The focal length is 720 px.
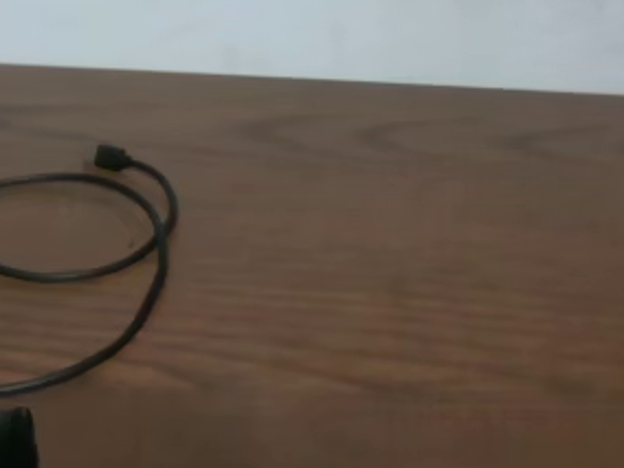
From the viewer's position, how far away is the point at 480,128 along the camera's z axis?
1.807 ft

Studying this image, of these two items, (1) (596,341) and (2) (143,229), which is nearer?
(1) (596,341)

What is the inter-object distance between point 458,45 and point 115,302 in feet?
1.213

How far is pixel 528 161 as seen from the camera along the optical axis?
0.510 m

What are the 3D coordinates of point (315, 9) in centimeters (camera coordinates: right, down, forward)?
(0.3, -18.4, 57.8)

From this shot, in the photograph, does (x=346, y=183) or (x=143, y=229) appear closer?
(x=143, y=229)

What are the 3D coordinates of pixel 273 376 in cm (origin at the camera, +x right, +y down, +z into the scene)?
(-1.7, 6.5, 33.2)

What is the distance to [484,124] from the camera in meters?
0.555

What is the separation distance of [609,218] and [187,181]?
10.82 inches

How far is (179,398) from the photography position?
0.320 m

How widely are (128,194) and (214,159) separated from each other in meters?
0.068

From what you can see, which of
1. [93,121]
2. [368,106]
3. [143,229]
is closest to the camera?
[143,229]

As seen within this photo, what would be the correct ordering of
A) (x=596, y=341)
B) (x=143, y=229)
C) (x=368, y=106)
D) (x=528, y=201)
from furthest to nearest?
1. (x=368, y=106)
2. (x=528, y=201)
3. (x=143, y=229)
4. (x=596, y=341)

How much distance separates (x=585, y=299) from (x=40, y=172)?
0.343m

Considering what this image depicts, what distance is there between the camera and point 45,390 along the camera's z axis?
32.4 centimetres

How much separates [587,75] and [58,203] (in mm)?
444

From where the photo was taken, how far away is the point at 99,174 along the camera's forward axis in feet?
1.542

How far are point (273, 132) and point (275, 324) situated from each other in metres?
0.206

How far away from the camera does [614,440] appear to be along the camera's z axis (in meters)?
0.307

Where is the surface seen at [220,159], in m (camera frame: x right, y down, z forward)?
(-0.061, -0.052, 0.492)

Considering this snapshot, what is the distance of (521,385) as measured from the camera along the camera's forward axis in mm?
332

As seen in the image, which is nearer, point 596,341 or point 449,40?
point 596,341

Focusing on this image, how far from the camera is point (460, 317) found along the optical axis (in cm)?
36.8
